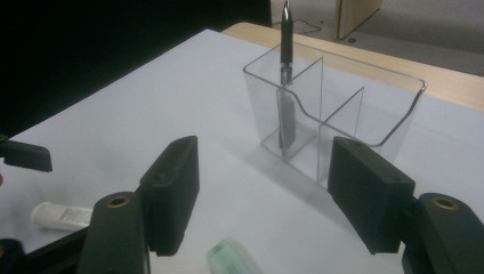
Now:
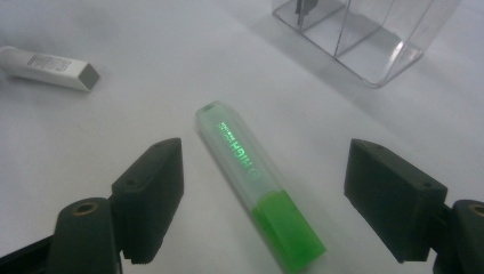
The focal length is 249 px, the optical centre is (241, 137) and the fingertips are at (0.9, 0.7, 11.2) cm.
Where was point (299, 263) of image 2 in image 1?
out of view
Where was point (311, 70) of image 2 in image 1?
[299, 196]
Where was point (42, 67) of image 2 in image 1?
[72, 221]
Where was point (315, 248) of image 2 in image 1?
out of view
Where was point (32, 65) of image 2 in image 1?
[63, 220]
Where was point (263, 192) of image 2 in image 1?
out of view
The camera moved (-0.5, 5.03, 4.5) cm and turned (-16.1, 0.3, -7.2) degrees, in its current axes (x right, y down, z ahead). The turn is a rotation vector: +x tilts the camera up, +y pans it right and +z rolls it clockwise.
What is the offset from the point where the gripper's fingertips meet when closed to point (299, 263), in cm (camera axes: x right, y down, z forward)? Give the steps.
Same point in image 1: out of view, so can't triangulate
Depth ≈ 12.6 cm
Right of the camera = (x − centre x) × depth ÷ focal length = (299 − 241) × 12.6 ÷ 249 = 2.9 cm
Down from the camera = (y − centre y) × depth ÷ focal length = (263 − 137) × 12.6 ÷ 249 = 6.4 cm
From the fingertips = (right, down, depth) − fingertips = (2.9, 6.4, 12.6) − (0.9, 0.7, 11.2) = (2.0, 5.7, 1.4) cm
If I closed now, would that point be between the fingertips? no
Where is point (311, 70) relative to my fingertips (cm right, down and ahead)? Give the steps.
Same point in image 1: (299, 196)
Lens distortion: small
Without the rotation = (299, 196) rotated by (16.1, -0.3, 7.2) degrees = (293, 132)
Shift in y = 132 − 70 = 62 px
Pixels from centre = 132 − 137 = -5 px
Depth = (focal length × move down − pixels from centre × move ahead) ÷ shift = (249 × 5.03 − (-5) × 4.5) ÷ 62 = (1252.47 − (-22.5)) ÷ 62 = 1274.97 ÷ 62 = 20.6 cm
Right of the camera = (x − centre x) × depth ÷ focal length = (311 − 241) × 20.6 ÷ 249 = 5.8 cm
Down from the camera = (y − centre y) × depth ÷ focal length = (70 − 137) × 20.6 ÷ 249 = -5.5 cm
From the fingertips = (right, down, depth) − fingertips = (5.8, -5.5, 20.6) − (0.9, 0.7, 11.2) = (4.9, -6.2, 9.4) cm
If I closed now, would that point be between the fingertips? no
